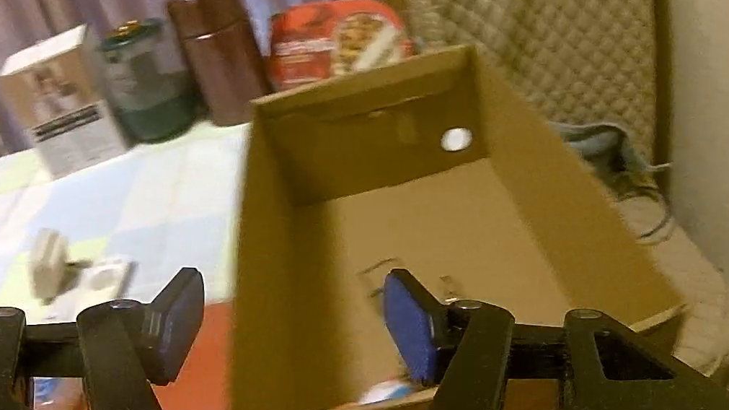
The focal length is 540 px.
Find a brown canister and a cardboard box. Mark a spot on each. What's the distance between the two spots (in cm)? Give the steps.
Brown canister: at (208, 14), depth ≈ 69.5 cm
Cardboard box: at (52, 83), depth ≈ 70.9 cm
Gap across the image ≈ 24.4 cm
Depth gap = 70.9 - 69.5 = 1.4 cm
Straight-line distance = √(gap across the image² + depth gap²) = √(24.4² + 1.4²) = 24.4 cm
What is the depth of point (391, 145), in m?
0.517
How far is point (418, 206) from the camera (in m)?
0.503
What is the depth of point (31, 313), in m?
0.524
